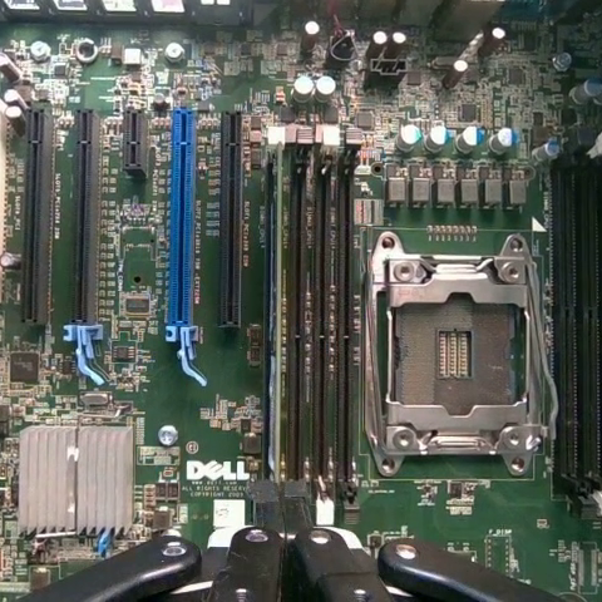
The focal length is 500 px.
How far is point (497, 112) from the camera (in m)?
0.217
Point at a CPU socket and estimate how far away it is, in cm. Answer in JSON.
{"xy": [454, 344], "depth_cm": 21.1}
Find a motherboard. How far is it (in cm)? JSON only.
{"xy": [276, 250], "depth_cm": 20.7}
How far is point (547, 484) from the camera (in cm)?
21.1
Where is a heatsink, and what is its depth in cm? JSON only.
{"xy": [75, 469], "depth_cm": 20.1}
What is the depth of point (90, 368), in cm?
20.8
